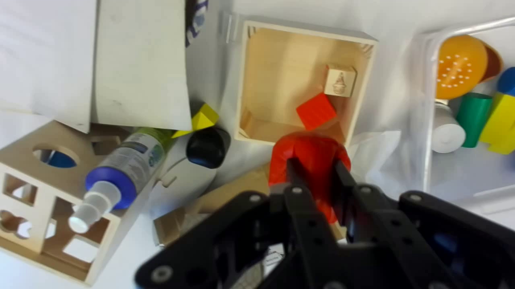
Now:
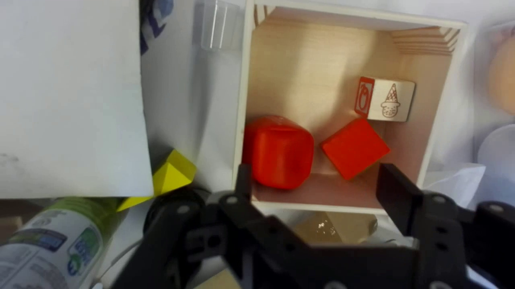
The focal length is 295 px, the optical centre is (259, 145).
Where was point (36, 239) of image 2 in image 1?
[134, 146]
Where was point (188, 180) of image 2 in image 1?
[212, 123]
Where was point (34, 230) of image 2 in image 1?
[132, 142]
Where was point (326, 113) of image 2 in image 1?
[303, 86]
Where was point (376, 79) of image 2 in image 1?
[330, 69]
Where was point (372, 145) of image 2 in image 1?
[326, 111]
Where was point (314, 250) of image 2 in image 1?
on the gripper
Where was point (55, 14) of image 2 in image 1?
[143, 29]
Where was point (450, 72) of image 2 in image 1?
[368, 70]
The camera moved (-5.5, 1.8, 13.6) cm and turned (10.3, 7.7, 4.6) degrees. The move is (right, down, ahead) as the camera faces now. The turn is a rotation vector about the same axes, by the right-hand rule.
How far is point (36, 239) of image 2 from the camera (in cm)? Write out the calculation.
Same point in image 1: (134, 146)
Lens distortion: small
Corrected for the turn = (134, 146) rotated by (-10.3, -7.7, -4.6) degrees = (84, 214)
Parallax in x = 84 - 36 = 48 px
Pixels from centre = 84 - 259 = -175 px
Depth = (focal length × move right - pixels from centre × move ahead) / parallax = (295 × (-5.5) - (-175) × 13.6) / 48 = (-1622.5 - (-2380)) / 48 = 757.5 / 48 = 15.8 cm
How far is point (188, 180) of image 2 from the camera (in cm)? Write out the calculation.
Same point in image 1: (212, 123)
Lens distortion: small
Corrected for the turn = (212, 123) rotated by (-10.3, -7.7, -4.6) degrees = (170, 182)
Parallax in x = 170 - 188 = -18 px
Pixels from centre = 170 - 259 = -89 px
Depth = (focal length × move right - pixels from centre × move ahead) / parallax = (295 × (-5.5) - (-89) × 13.6) / (-18) = (-1622.5 - (-1210.4)) / (-18) = -412.1 / (-18) = 22.9 cm
